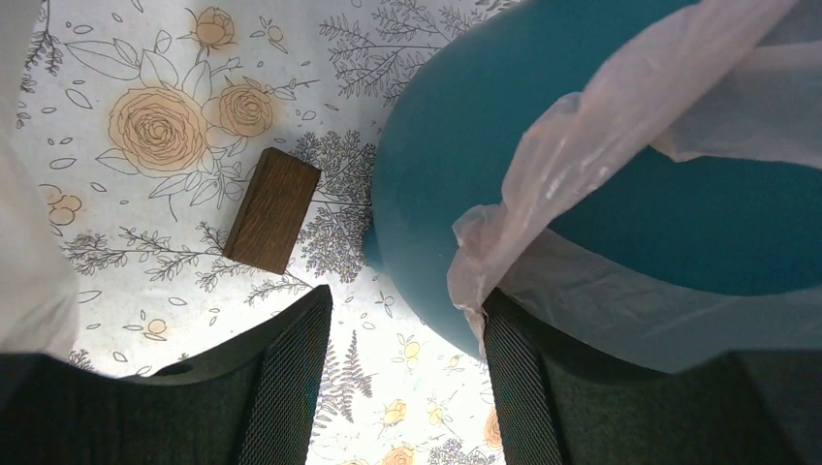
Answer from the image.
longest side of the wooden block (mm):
59
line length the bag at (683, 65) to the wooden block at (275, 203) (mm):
178
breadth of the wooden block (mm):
30
